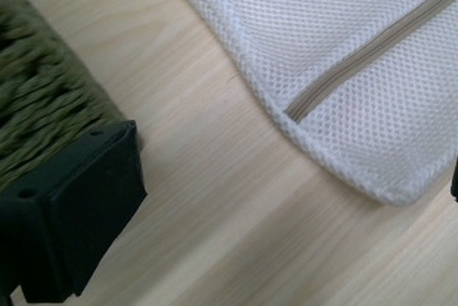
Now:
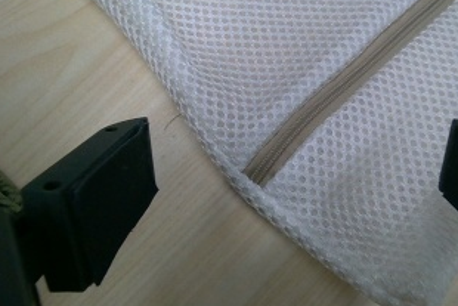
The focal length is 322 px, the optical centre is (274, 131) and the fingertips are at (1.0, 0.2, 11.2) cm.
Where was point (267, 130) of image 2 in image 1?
[303, 84]
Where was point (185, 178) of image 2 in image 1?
[240, 116]
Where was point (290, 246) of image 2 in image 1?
[315, 167]
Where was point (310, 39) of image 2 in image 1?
[336, 28]
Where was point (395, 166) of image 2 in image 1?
[393, 118]
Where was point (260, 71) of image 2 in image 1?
[299, 47]
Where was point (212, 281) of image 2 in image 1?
[256, 187]
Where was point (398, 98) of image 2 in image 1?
[397, 72]
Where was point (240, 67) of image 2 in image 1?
[285, 43]
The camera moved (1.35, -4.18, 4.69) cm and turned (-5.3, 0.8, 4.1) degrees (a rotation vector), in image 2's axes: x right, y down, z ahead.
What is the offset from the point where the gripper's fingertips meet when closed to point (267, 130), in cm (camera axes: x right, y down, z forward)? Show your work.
Same point in image 1: (303, 84)
Lens distortion: small
Without the rotation = (303, 84) rotated by (5.3, -0.8, -4.1) degrees = (294, 51)
Parallax in y = 51 − 130 = -79 px
Pixels from centre = 51 − 131 = -80 px
Depth = (focal length × move down − pixels from centre × move ahead) / parallax = (322 × (-4.18) − (-80) × 4.69) / (-79) = (-1345.96 − (-375.2)) / (-79) = -970.76 / (-79) = 12.3 cm
Right of the camera = (x − centre x) × depth / focal length = (267 − 274) × 12.3 / 322 = -0.3 cm
Down from the camera = (y − centre y) × depth / focal length = (130 − 131) × 12.3 / 322 = 0.0 cm
Offset = (right, down, depth) − fingertips = (-0.3, 0.0, 12.3) − (1.0, 0.2, 11.2) = (-1.3, -0.2, 1.1) cm
Between the fingers? maybe
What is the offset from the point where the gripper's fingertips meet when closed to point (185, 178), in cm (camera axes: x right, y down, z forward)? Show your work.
Same point in image 1: (240, 116)
Lens distortion: small
Without the rotation = (240, 116) rotated by (5.3, -0.8, -4.1) degrees = (233, 89)
Parallax in y = 89 − 178 = -89 px
Pixels from centre = 89 − 131 = -42 px
Depth = (focal length × move down − pixels from centre × move ahead) / parallax = (322 × (-4.18) − (-42) × 4.69) / (-89) = (-1345.96 − (-196.98)) / (-89) = -1148.98 / (-89) = 12.9 cm
Right of the camera = (x − centre x) × depth / focal length = (185 − 274) × 12.9 / 322 = -3.6 cm
Down from the camera = (y − centre y) × depth / focal length = (178 − 131) × 12.9 / 322 = 1.9 cm
Offset = (right, down, depth) − fingertips = (-3.6, 1.9, 12.9) − (1.0, 0.2, 11.2) = (-4.6, 1.7, 1.7) cm
Between the fingers? no
